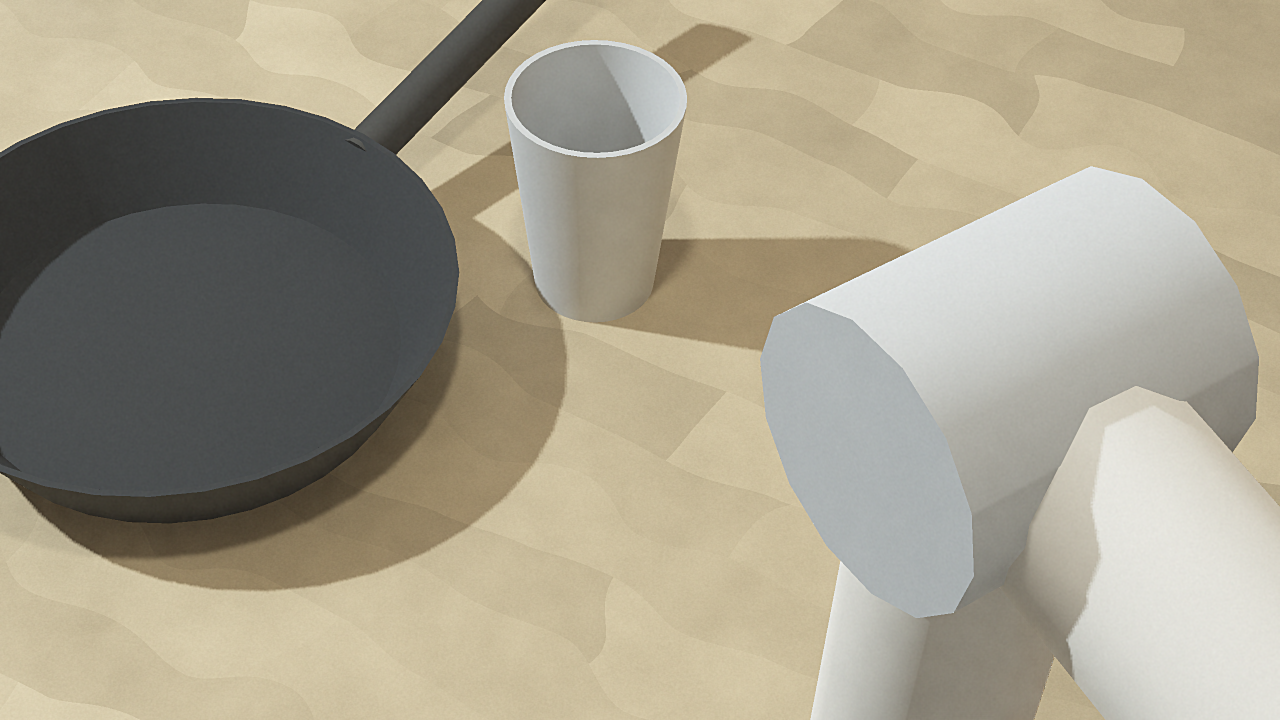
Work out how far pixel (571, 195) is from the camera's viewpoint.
Approx. 94.7 centimetres.
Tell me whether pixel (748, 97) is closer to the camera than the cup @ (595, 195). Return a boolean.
False
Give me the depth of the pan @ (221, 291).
Approx. 101.5 centimetres.
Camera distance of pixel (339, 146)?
Approx. 103.3 centimetres.
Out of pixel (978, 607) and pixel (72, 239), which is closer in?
Pixel (978, 607).
